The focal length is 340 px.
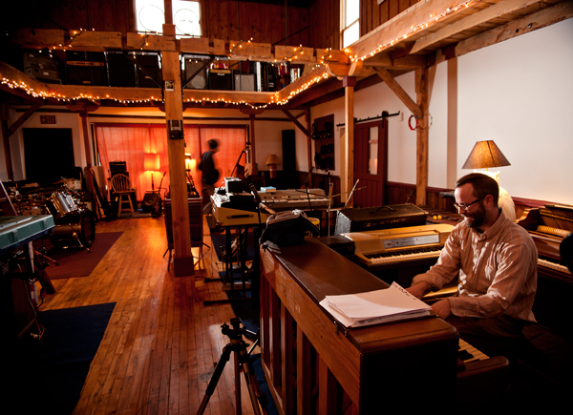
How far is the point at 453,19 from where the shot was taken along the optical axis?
4.09 m

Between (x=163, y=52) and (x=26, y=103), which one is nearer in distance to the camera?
(x=163, y=52)

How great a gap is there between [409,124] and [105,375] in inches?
218

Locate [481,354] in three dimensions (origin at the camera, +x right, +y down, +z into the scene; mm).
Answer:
(887, 668, 1547)

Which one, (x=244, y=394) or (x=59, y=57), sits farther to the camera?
(x=59, y=57)

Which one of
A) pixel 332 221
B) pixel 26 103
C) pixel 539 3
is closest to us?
pixel 539 3

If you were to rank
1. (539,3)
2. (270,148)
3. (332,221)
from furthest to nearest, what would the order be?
1. (270,148)
2. (332,221)
3. (539,3)

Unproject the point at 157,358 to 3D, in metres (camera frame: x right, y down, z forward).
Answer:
(-1.03, 1.20, 2.71)

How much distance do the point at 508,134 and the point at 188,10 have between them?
29.4 feet

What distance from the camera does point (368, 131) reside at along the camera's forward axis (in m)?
7.29

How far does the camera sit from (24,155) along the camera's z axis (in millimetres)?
9500

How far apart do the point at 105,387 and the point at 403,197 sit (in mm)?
5374

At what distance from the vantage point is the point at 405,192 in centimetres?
619

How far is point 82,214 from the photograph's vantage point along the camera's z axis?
609 cm

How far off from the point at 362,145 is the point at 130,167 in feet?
24.2

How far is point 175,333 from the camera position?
10.2ft

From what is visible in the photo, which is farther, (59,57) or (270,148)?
(270,148)

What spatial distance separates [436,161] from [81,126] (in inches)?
380

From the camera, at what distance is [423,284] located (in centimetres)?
207

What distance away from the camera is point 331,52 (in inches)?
207

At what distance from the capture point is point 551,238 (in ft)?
9.39

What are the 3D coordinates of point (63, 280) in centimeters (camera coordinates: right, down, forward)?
(-297, 97, 454)

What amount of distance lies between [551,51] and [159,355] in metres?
4.79
